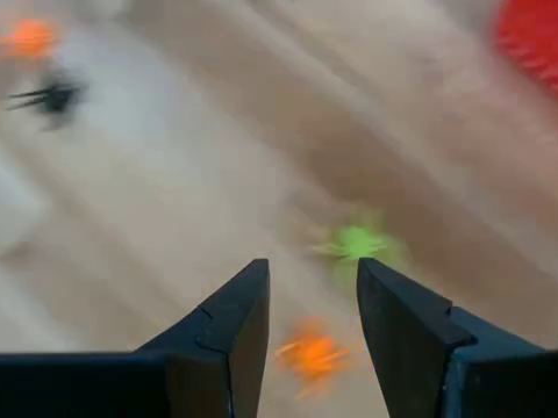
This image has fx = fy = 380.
### The green trinket at pixel (x=356, y=243) is less than 30 cm from camera, true? (Y/N)
Y

### The spot at pixel (x=281, y=79) is less than 13 cm from camera, true? (Y/N)
N

### The spot at pixel (x=341, y=109) is less than 30 cm from camera, true? (Y/N)
Y

